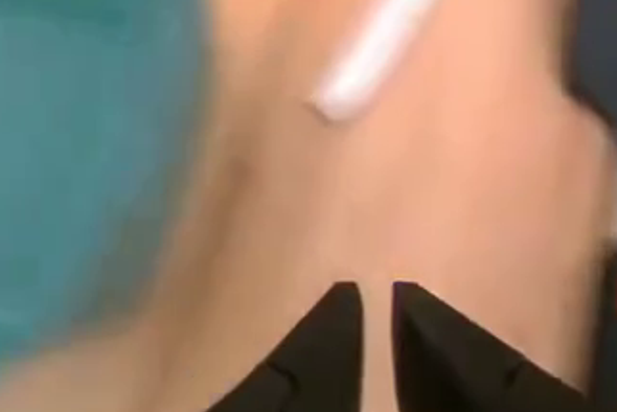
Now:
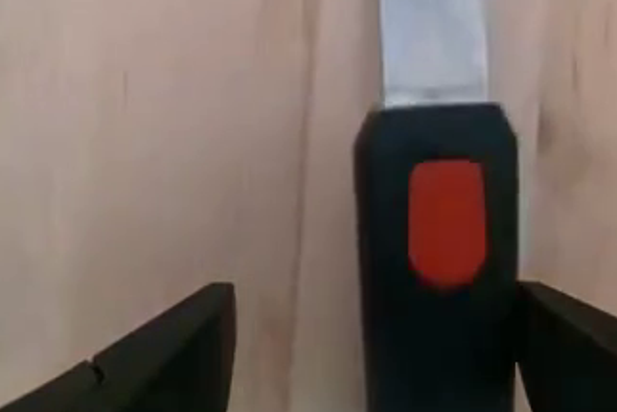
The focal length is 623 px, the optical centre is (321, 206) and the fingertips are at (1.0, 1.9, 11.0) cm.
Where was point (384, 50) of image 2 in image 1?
[616, 219]
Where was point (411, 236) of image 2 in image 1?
out of view
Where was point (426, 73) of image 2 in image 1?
out of view
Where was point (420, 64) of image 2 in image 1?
out of view
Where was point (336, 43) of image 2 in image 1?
[581, 217]
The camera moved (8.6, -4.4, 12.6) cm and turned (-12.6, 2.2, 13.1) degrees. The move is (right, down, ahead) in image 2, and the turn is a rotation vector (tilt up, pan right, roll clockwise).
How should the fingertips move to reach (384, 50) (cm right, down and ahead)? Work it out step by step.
Same point in image 1: (616, 219)
Lens distortion: small
With the camera's turn undone = (616, 219) rotated by (12.6, -2.2, -13.1) degrees = (576, 16)
Shift in x = 576 − 384 = 192 px
Pixels from centre = 576 − 321 = 255 px
Depth = (focal length × move right − pixels from centre × move ahead) / shift = (623 × 8.6 − 255 × 12.6) / 192 = (5357.8 − 3213) / 192 = 2144.8 / 192 = 11.2 cm
Right of the camera = (x − centre x) × depth / focal length = (384 − 321) × 11.2 / 623 = 1.1 cm
Down from the camera = (y − centre y) × depth / focal length = (50 − 206) × 11.2 / 623 = -2.8 cm
From the fingertips = (right, down, depth) − fingertips = (1.1, -2.8, 11.2) − (1.0, 1.9, 11.0) = (0.1, -4.7, 0.2) cm
Is that point where the fingertips would close? no
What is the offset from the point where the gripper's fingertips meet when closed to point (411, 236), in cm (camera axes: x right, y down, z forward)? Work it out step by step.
Same point in image 1: out of view, so can't triangulate
Estimated depth ≈ 9.9 cm
Right of the camera = (x − centre x) × depth / focal length = (411 − 321) × 9.9 / 623 = 1.4 cm
Down from the camera = (y − centre y) × depth / focal length = (236 − 206) × 9.9 / 623 = 0.5 cm
From the fingertips = (right, down, depth) − fingertips = (1.4, 0.5, 9.9) − (1.0, 1.9, 11.0) = (0.4, -1.4, -1.1) cm
Is that point where the fingertips would close? maybe
